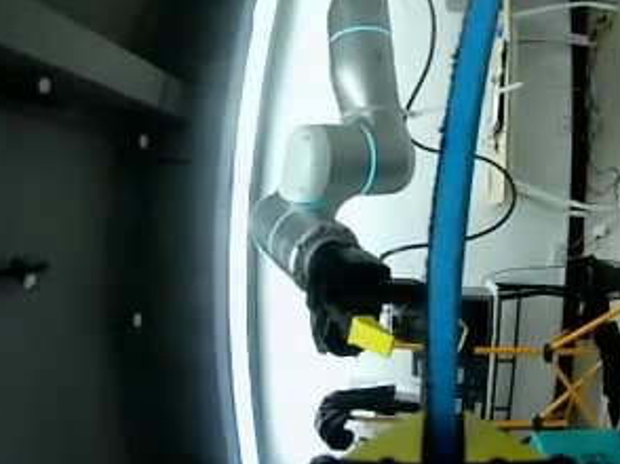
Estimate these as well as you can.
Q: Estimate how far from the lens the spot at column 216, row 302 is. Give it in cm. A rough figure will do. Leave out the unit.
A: 309
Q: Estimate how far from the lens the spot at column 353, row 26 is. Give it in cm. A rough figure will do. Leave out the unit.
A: 66
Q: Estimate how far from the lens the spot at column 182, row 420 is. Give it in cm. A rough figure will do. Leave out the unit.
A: 334
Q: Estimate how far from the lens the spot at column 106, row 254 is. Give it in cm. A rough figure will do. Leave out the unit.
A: 298
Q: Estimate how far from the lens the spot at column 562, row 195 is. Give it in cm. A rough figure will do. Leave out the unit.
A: 281
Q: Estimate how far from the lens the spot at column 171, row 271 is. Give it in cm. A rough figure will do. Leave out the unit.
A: 329
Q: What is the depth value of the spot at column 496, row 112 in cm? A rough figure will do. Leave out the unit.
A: 255
